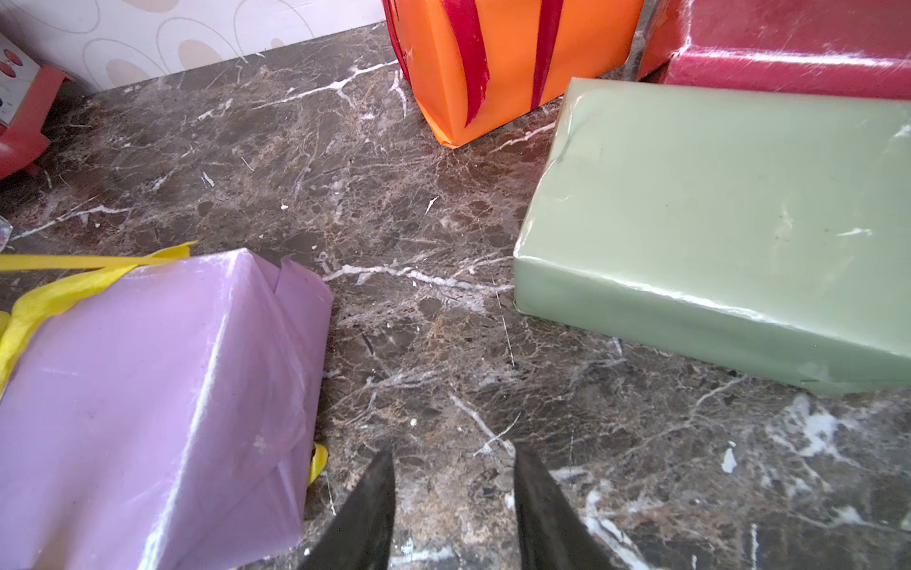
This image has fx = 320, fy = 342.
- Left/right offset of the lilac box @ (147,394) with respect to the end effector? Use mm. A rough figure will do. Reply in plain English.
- Around 130 millimeters to the left.
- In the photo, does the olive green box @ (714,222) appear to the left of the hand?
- nope
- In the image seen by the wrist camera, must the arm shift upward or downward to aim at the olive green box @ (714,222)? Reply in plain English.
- Should be up.
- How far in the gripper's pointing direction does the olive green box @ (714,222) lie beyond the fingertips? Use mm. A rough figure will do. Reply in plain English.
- The olive green box @ (714,222) is 83 millimeters ahead.
